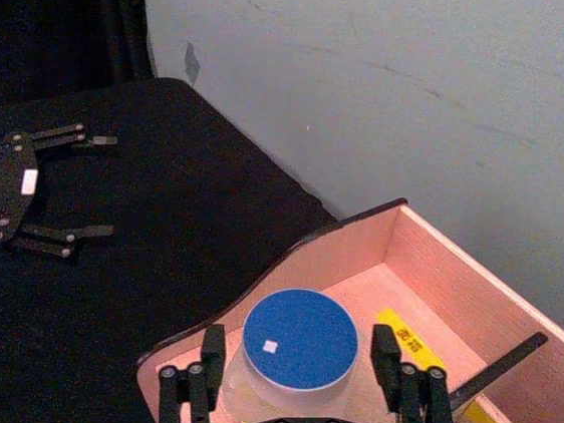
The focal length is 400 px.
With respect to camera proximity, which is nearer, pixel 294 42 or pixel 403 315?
pixel 403 315

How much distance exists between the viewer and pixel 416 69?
12.15 inches

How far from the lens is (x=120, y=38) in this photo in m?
0.805

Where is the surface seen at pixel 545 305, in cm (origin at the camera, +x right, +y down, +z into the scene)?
(19.1, 6.8, 28.4)

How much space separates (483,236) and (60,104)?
65.9cm

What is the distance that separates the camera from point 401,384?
13.2 cm

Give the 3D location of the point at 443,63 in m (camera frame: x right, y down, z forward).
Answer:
(0.117, -0.108, 0.287)

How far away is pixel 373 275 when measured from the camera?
0.932 ft

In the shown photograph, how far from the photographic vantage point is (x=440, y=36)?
0.282 m

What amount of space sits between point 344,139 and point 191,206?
19.3cm

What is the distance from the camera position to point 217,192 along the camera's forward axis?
489mm

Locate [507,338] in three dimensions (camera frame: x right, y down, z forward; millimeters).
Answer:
(123, 69, 214)

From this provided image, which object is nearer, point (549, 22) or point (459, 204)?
point (549, 22)

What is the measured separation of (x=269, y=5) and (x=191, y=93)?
0.301 meters

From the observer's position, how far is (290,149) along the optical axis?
0.513 metres

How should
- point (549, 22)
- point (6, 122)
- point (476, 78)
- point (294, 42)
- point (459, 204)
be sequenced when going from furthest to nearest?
1. point (6, 122)
2. point (294, 42)
3. point (459, 204)
4. point (476, 78)
5. point (549, 22)

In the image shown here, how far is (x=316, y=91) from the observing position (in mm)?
426

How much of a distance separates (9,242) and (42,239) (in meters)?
0.018

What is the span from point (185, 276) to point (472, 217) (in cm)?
26.3

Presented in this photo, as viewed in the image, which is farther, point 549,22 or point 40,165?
point 40,165

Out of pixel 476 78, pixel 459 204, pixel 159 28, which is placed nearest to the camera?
pixel 476 78

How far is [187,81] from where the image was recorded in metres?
0.744

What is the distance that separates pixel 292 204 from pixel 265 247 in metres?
0.077
